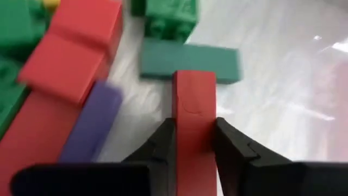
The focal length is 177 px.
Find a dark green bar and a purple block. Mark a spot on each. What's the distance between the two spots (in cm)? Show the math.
Dark green bar: at (189, 62), depth ≈ 12.4 cm
Purple block: at (92, 128), depth ≈ 9.1 cm
Offset in the image plane ≈ 6.7 cm
Depth offset = 12.4 - 9.1 = 3.3 cm
Total distance = sqrt(offset in the image plane^2 + depth offset^2) = sqrt(6.7^2 + 3.3^2) = 7.5 cm
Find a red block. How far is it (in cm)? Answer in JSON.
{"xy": [194, 117], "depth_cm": 9.8}
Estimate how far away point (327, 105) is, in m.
0.17
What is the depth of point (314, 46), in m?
0.18
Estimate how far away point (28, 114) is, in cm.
9.1
